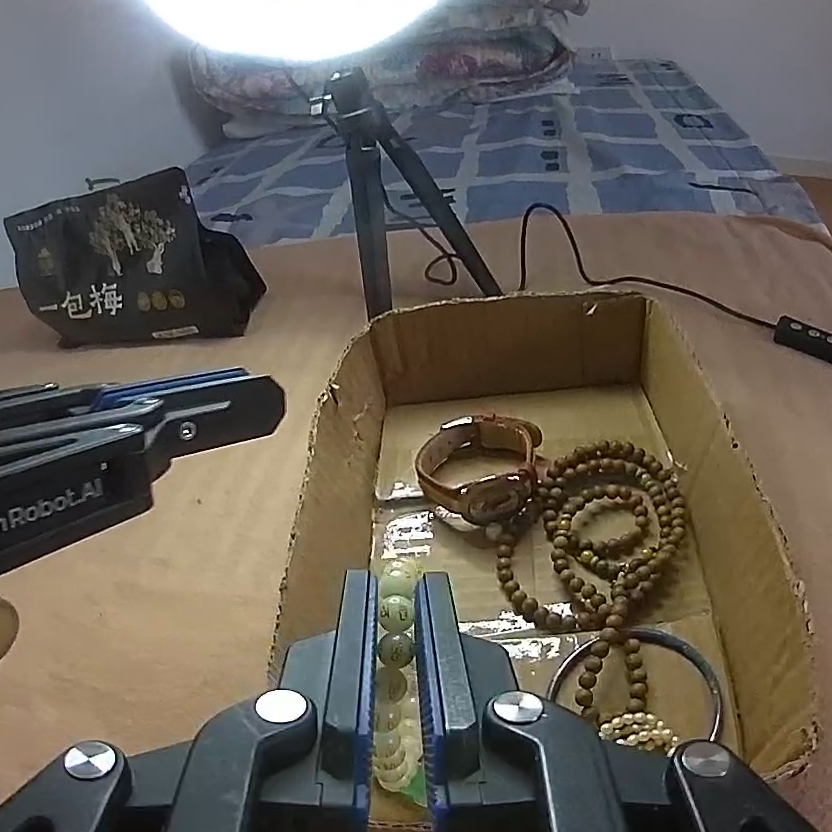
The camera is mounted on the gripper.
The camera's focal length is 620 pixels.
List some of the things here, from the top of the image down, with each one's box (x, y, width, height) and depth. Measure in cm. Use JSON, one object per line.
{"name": "black snack bag", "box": [5, 168, 261, 178], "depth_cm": 47.4}
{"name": "cardboard box", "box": [273, 291, 544, 488], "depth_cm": 34.0}
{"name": "brown leather watch", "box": [415, 414, 127, 112], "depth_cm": 27.8}
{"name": "brown wooden bead necklace", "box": [487, 440, 199, 283], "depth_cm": 25.2}
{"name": "pearl bead bracelet", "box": [371, 558, 51, 234], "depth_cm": 10.7}

